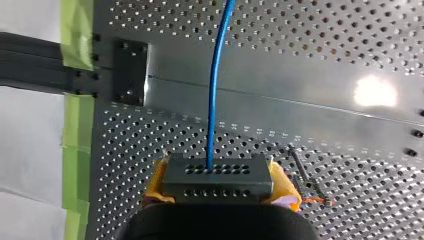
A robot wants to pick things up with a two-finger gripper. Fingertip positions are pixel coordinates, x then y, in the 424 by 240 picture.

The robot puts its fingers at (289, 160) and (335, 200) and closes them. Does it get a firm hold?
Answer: Yes

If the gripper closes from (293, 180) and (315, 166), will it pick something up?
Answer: Yes

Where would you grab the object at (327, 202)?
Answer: [[295, 193], [326, 169]]

